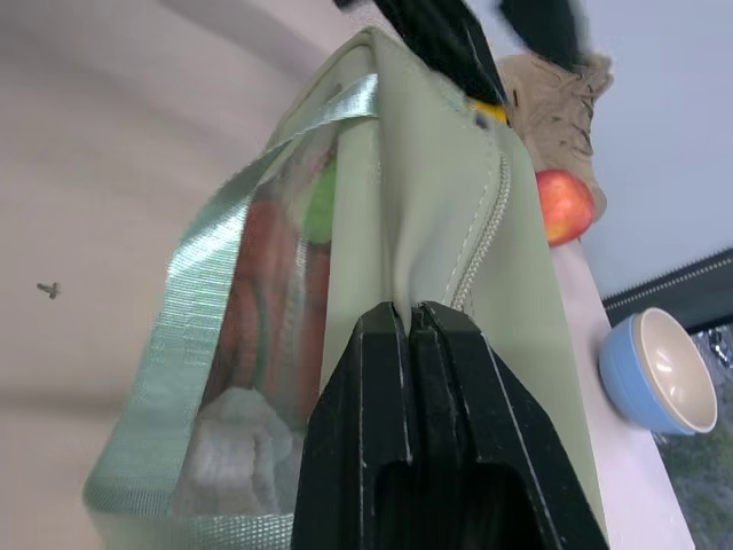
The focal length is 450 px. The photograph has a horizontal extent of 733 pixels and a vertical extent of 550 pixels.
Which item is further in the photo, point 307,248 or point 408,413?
point 307,248

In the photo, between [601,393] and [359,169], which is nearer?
[359,169]

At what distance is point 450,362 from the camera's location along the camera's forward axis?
0.232 ft

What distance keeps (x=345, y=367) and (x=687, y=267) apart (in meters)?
0.699

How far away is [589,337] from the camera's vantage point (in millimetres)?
470

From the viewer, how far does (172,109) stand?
27.6 centimetres

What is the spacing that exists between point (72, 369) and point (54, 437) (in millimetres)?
26

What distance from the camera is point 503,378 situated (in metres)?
0.068

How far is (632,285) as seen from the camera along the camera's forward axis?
642mm

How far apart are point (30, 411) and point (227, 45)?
0.282m

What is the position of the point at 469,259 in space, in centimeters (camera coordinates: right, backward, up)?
(2.8, -11.6, 0.4)

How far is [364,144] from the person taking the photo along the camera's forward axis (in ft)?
0.434

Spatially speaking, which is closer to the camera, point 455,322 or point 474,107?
point 455,322

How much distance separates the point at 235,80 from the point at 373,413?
319 mm

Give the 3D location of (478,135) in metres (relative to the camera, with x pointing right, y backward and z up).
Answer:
(0.033, -0.126, 0.039)

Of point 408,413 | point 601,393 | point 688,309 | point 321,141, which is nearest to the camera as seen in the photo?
point 408,413

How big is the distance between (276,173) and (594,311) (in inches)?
18.81

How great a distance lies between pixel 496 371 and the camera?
0.069 m

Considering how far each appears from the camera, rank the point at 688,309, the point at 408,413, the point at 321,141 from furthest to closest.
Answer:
the point at 688,309
the point at 321,141
the point at 408,413

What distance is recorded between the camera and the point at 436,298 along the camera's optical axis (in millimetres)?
106

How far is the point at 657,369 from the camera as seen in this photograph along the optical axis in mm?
460

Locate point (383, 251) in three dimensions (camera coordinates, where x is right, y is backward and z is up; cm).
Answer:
(0.6, -11.0, 0.6)
